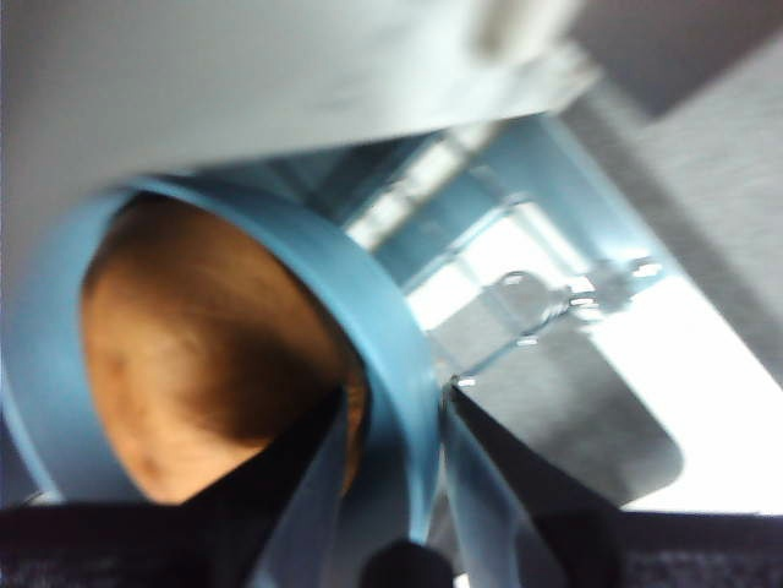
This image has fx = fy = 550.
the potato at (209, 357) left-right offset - 1.7 in left
